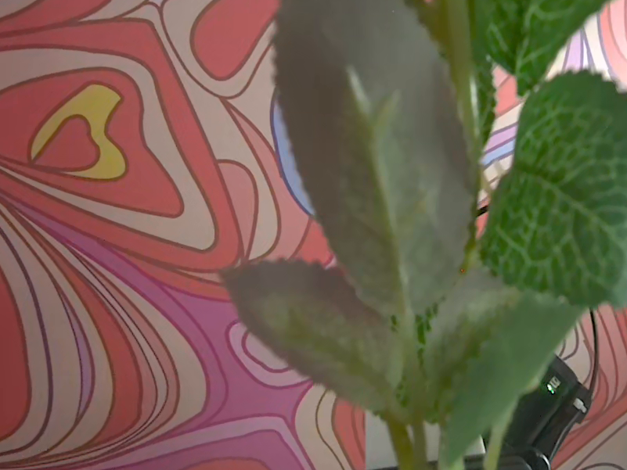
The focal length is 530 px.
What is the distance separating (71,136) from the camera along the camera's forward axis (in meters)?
0.63

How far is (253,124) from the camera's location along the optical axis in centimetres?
61.4

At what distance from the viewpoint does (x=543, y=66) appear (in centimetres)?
7.4

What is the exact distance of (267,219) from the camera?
2.061 feet

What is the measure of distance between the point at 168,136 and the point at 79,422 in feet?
1.06

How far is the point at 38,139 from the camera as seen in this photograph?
632mm

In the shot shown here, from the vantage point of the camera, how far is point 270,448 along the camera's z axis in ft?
2.20

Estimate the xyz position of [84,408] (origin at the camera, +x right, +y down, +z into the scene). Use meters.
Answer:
(-0.248, 0.186, 0.672)

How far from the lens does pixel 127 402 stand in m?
0.67

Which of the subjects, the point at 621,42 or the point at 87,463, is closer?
the point at 621,42

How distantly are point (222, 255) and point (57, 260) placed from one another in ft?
0.55

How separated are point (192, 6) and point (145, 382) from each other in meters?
0.39

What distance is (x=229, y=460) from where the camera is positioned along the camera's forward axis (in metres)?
0.67

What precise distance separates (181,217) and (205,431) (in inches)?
9.49

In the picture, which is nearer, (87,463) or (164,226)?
(164,226)

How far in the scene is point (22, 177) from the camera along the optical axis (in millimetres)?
639

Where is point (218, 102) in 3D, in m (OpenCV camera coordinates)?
(-0.094, -0.133, 0.613)

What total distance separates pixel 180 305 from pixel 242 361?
9.2 cm

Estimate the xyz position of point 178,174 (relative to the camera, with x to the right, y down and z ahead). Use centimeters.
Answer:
(-13.7, -6.1, 62.7)

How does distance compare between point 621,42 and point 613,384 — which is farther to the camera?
point 613,384

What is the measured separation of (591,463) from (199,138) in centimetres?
64.5
